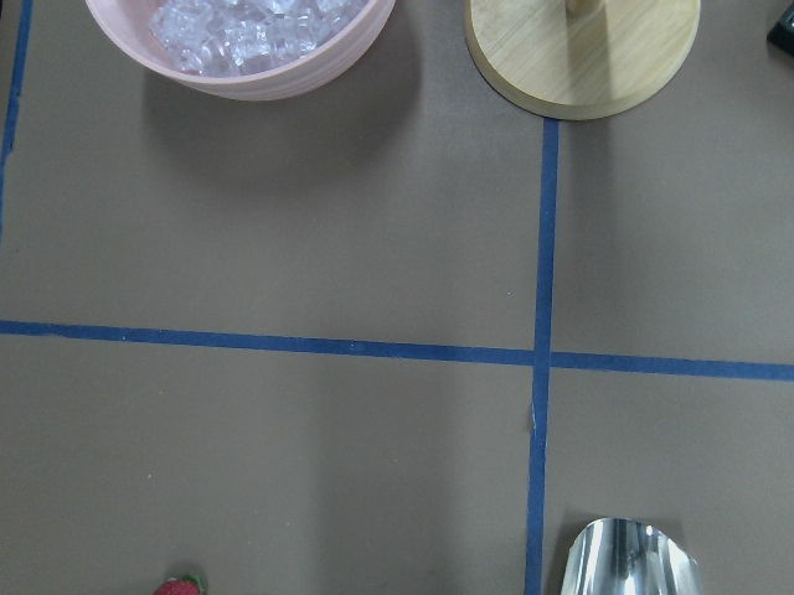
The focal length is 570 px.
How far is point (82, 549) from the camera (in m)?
0.394
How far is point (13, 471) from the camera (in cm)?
40.6
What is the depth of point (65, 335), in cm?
41.1
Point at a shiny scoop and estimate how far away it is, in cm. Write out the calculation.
Pixel: (633, 565)
Edge pixels: (568, 556), (690, 556)
Size in pixels = 690 - 568 = 122 px
Real size ≈ 7.0 cm
Distance = focal length · real size / size in pixels = 570 · 7.0 / 122 = 32.7 cm
